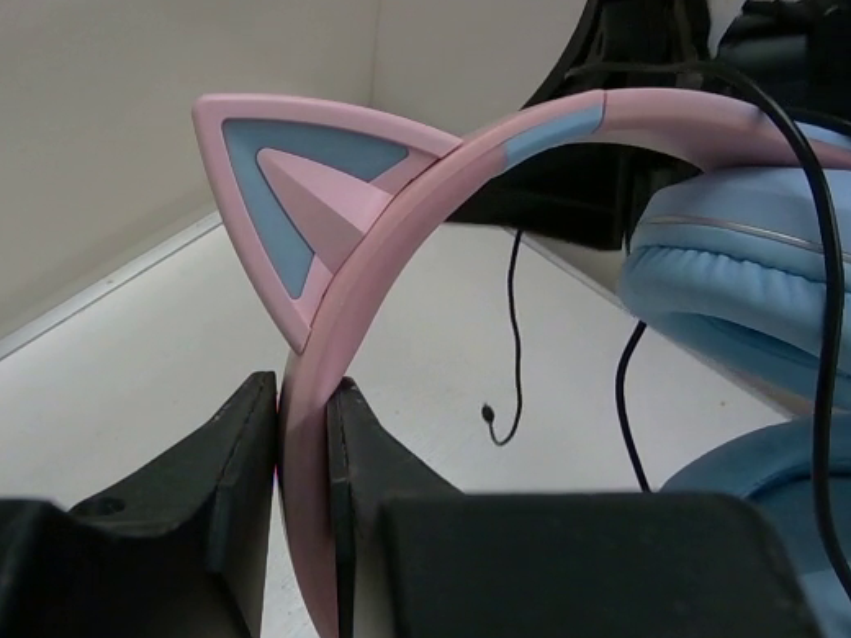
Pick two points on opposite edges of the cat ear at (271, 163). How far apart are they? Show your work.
Physical size ≈ 4.3 cm
Edge pixels: (194, 105), (365, 235)
Apparent size = sqrt((365 - 194)^2 + (235 - 105)^2) = 215 px
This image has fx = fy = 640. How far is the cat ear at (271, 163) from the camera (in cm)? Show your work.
Depth = focal length * physical size / apparent size = 640 * 4.3 / 215 = 12.8 cm
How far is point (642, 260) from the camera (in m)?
0.159
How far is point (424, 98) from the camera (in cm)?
86.2
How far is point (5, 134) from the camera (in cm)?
55.5
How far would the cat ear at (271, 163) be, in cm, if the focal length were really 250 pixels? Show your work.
Depth = focal length * physical size / apparent size = 250 * 4.3 / 215 = 5.0 cm
